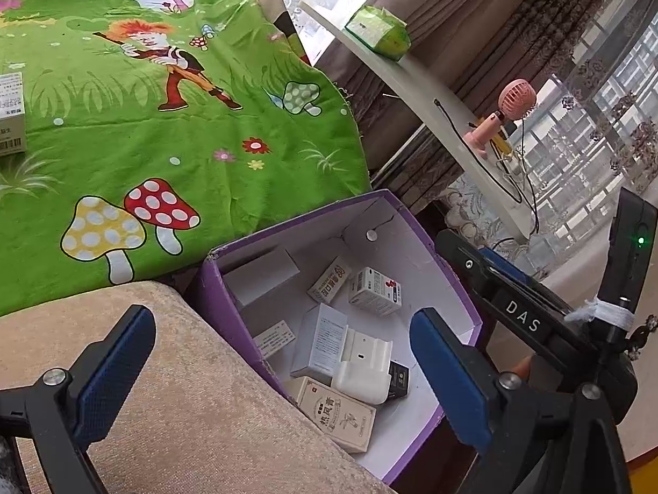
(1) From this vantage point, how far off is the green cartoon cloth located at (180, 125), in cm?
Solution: Approximately 32.9 cm
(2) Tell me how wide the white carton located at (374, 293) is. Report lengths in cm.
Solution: Approximately 5.4 cm
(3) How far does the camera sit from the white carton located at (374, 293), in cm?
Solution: Approximately 41.9 cm
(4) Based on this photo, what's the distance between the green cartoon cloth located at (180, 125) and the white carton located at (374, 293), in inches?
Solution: Approximately 12.4 in
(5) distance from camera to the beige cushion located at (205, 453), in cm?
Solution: Approximately 10.8 cm
